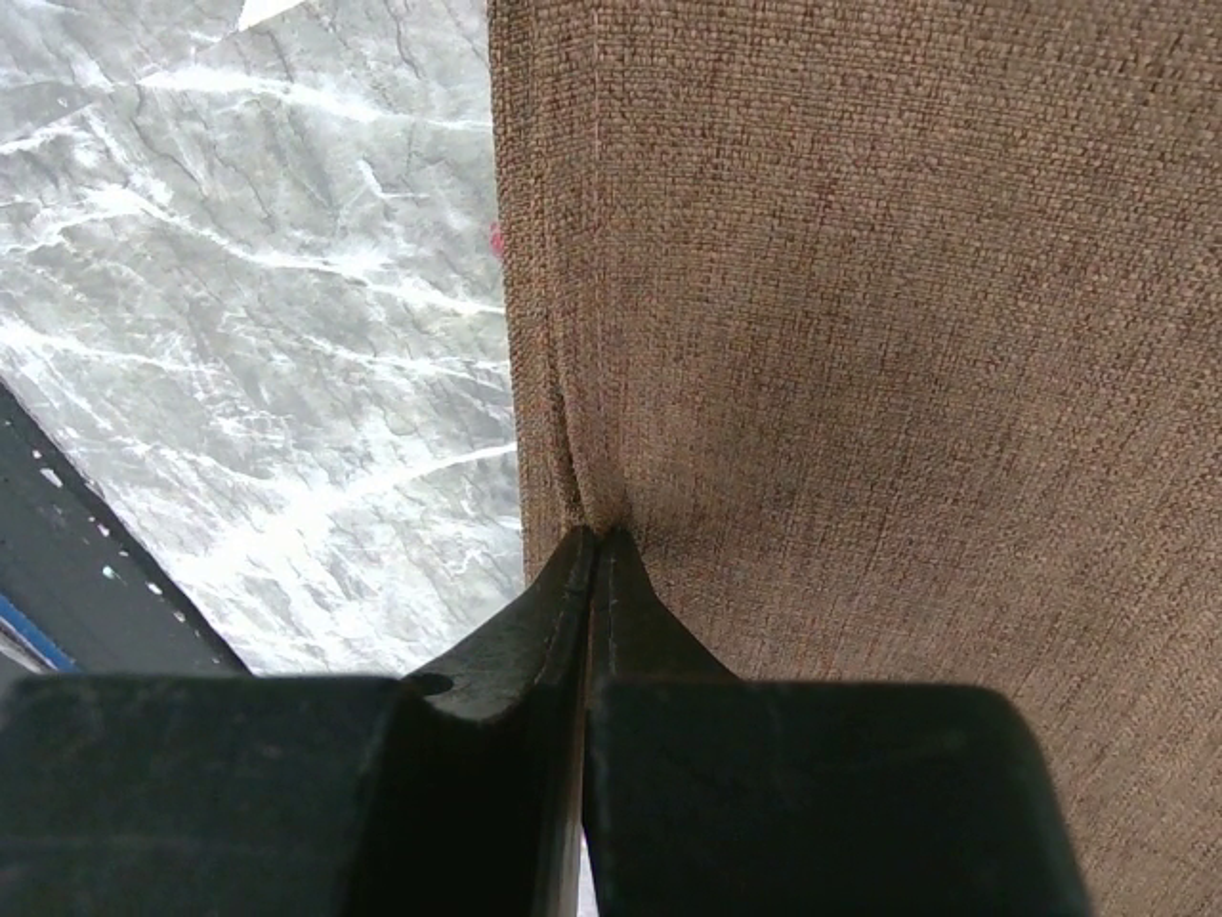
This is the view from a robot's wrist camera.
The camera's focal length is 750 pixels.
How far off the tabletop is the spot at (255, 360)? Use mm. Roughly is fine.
0
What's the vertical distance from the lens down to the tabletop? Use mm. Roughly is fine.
112
